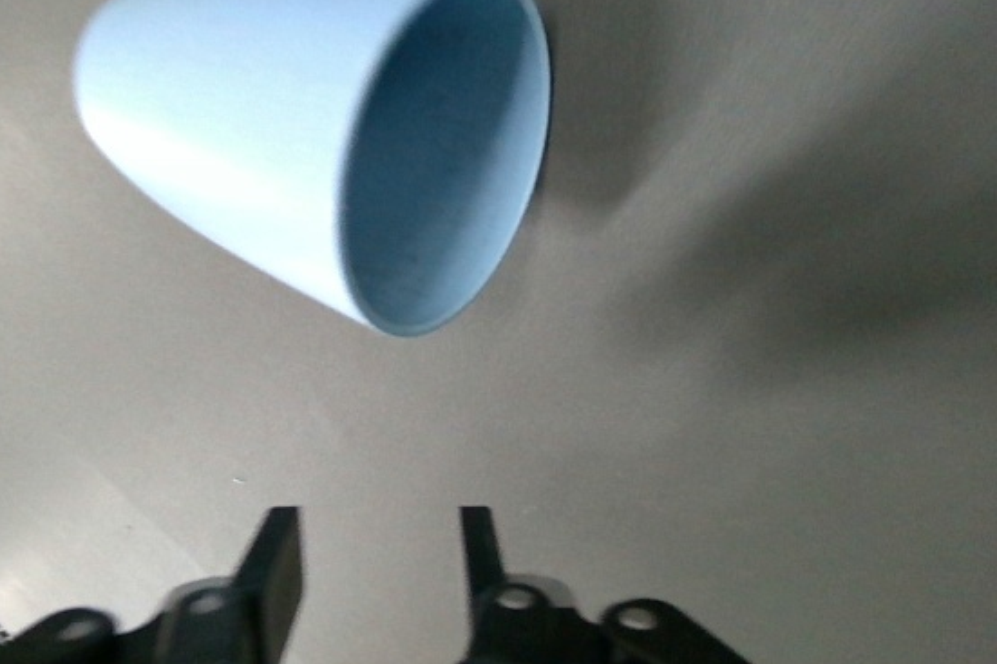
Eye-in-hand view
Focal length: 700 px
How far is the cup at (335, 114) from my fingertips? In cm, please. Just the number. 10.5
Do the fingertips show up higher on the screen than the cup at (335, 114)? no
